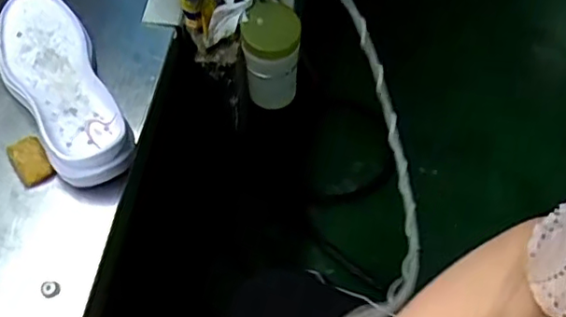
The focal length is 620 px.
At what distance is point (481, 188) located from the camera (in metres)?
1.699

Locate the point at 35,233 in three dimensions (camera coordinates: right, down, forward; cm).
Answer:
(-23.4, 7.1, 57.5)

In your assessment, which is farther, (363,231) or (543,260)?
(363,231)

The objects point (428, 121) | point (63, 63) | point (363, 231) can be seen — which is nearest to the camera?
point (63, 63)

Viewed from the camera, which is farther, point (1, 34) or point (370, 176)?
point (370, 176)

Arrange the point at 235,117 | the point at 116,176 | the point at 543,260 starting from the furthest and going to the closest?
the point at 235,117 → the point at 116,176 → the point at 543,260

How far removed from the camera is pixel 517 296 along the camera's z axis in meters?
0.374

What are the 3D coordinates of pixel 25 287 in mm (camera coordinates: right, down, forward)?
(-230, 116, 547)

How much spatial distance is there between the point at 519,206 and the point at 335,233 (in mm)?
801

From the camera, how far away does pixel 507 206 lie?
1.789 metres

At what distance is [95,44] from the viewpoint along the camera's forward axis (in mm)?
679

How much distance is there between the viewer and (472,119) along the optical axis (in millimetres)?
1509

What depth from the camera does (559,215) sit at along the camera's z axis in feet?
1.175

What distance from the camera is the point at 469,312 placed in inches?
14.93

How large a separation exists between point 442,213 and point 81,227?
125.4 cm

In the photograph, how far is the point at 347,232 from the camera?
50.94 inches

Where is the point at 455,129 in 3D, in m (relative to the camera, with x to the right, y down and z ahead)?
(0.413, -0.071, 1.491)

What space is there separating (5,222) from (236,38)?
35.4cm

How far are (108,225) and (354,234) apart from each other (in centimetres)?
78.2

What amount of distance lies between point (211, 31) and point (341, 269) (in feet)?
2.347

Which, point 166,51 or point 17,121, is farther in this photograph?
point 166,51

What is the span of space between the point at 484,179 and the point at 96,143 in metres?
1.292

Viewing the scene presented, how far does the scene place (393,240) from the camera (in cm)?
129.6
